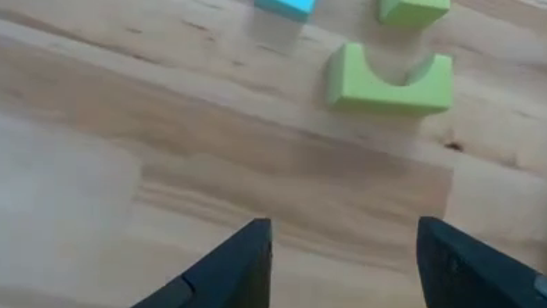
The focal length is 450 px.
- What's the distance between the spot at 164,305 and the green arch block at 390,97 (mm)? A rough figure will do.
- 188 mm.
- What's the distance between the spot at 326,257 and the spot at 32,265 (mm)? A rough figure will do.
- 148 mm.
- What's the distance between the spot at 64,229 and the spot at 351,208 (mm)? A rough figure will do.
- 149 mm.
